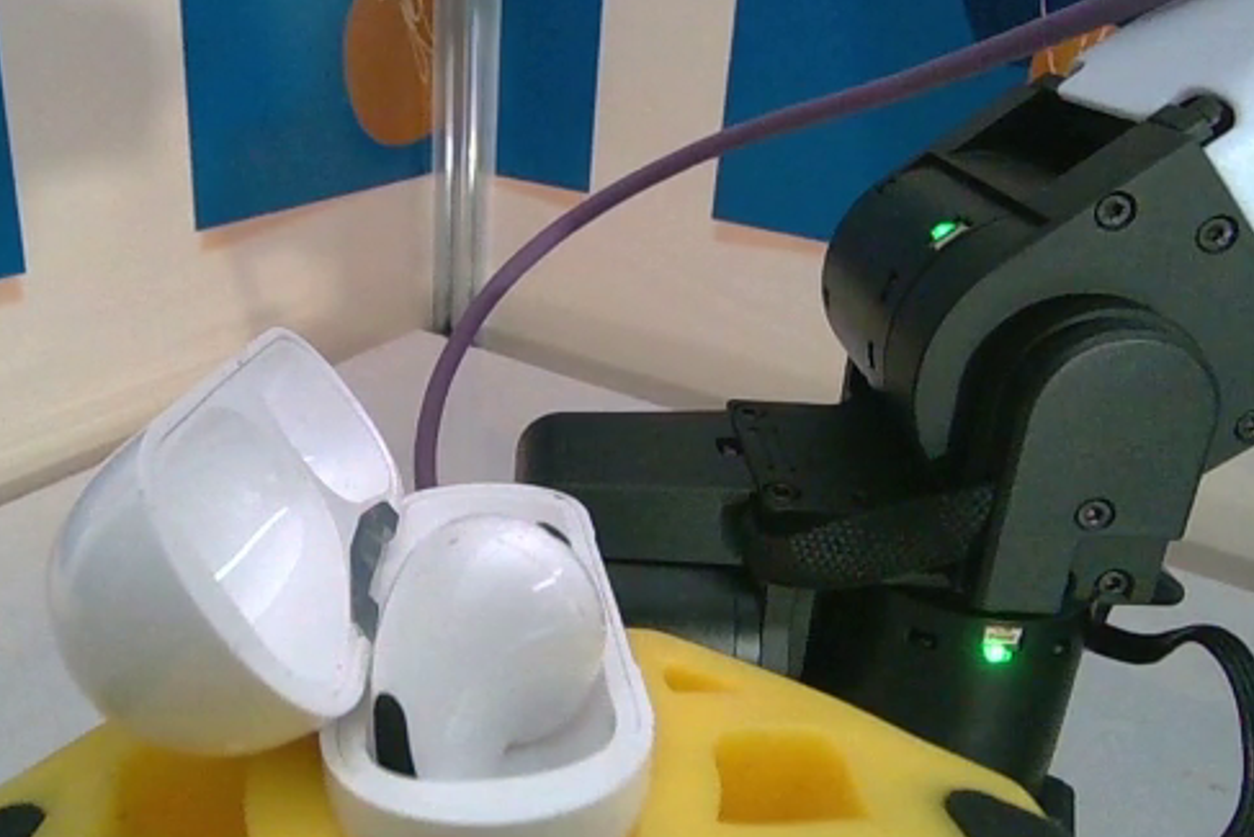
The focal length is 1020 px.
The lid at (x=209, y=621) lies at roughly 6 cm from the camera.
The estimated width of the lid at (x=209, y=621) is 2 cm.
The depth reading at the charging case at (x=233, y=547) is 7 cm.
